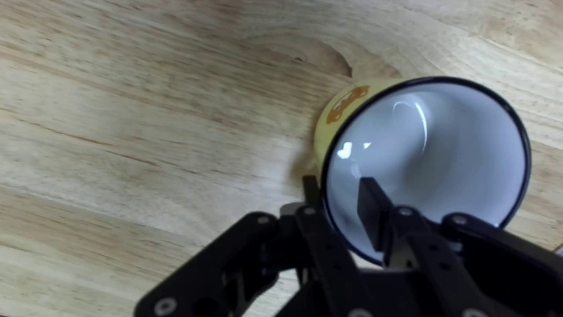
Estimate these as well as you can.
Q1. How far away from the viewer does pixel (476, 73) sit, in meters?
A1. ~0.22 m

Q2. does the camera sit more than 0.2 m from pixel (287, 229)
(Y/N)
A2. N

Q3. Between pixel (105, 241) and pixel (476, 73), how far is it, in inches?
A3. ~12 in

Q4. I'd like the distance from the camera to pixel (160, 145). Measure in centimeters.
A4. ~23 cm

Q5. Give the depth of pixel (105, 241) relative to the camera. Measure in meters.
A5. ~0.25 m

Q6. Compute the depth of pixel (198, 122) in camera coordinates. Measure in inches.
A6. ~9 in

